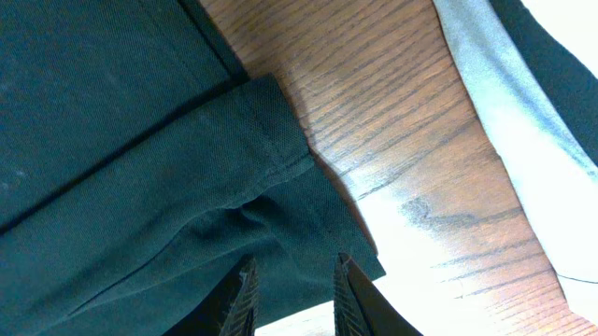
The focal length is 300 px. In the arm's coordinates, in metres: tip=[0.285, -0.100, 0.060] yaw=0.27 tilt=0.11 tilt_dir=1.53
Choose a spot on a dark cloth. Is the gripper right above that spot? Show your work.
Dark cloth: pixel (567, 82)
Going straight down, the gripper lands at: (292, 189)
Error right in the image ≈ 0.108 m
Error up in the image ≈ 0.057 m
Image right, in the arm's axes = (cos(yaw), sin(yaw)) = (cos(0.27), sin(0.27)) = (0.964, 0.267)
Image up, in the arm's axes = (-sin(yaw), cos(yaw)) = (-0.267, 0.964)
Move = error right × image right + error up × image up = 0.108 × (0.964, 0.267) + 0.057 × (-0.267, 0.964) = (0.089, 0.084) m
New position = tip + move = (0.285, -0.100) + (0.089, 0.084) = (0.374, -0.016) m
Length of the move = √(0.089² + 0.084²) = 0.122 m
Lined up (within 0.02 m)? 0.122 ≥ 0.02, so no
